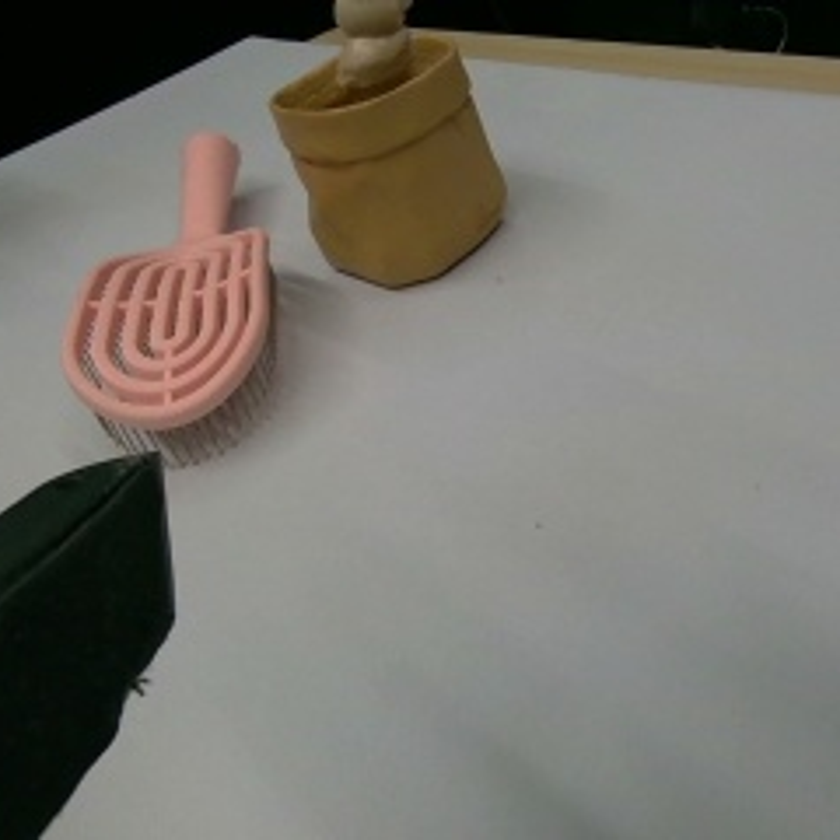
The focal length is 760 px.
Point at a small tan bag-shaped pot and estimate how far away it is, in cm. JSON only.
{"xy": [390, 148], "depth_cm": 27.6}
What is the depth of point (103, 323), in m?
0.27
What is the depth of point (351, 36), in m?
0.30
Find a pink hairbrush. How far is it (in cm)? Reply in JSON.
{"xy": [169, 337], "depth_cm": 26.6}
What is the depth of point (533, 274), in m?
0.30
